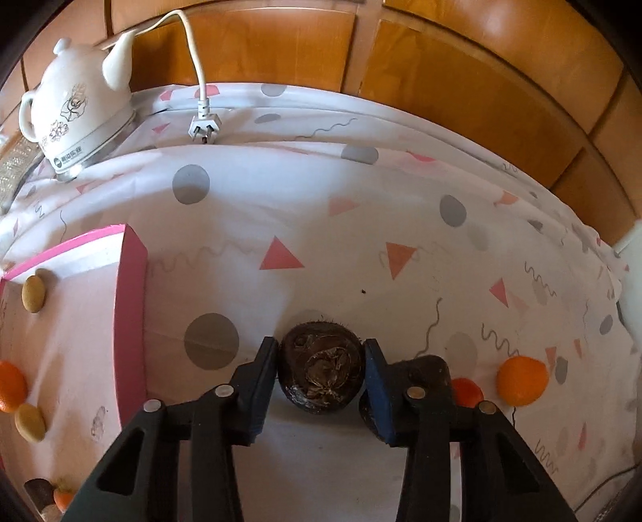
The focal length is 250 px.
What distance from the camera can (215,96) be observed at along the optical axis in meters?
0.226

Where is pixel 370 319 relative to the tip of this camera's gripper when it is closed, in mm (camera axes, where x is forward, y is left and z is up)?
(13, -31, 11)

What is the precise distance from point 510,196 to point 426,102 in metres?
0.160

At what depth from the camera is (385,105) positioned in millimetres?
241

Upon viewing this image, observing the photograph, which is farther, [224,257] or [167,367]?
[224,257]

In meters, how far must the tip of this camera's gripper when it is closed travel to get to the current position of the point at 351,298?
0.036

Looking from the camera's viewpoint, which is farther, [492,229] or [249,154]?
[492,229]

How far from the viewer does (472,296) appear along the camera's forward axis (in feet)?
0.548

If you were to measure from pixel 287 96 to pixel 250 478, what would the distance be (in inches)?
13.70

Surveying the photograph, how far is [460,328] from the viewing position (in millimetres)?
152

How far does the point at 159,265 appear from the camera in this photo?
134 millimetres

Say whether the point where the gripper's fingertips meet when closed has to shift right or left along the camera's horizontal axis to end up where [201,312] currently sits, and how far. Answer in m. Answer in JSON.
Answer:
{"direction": "left", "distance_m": 0.066}

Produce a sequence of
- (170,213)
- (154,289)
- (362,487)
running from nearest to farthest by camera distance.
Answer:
(362,487)
(154,289)
(170,213)

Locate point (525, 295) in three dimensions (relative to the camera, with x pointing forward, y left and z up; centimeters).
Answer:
(17.9, -20.3, -1.5)

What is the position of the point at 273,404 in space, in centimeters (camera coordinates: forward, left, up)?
(11.1, 2.3, -6.2)

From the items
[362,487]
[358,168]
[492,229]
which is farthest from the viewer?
[492,229]

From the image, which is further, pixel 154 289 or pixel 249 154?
pixel 249 154

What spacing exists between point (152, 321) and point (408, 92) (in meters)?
0.351

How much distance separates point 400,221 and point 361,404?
139 mm

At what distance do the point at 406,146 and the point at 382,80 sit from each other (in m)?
0.104

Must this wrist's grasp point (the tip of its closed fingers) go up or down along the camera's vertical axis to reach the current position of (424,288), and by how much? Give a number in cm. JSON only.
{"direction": "up", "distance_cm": 2.9}

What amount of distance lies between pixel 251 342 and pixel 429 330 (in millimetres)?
111

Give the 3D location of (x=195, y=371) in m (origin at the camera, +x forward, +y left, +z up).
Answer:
(0.111, 0.064, -0.047)

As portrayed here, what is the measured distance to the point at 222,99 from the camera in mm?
231

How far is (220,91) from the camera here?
22.4 centimetres

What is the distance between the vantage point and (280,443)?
102 millimetres

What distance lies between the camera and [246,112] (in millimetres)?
240
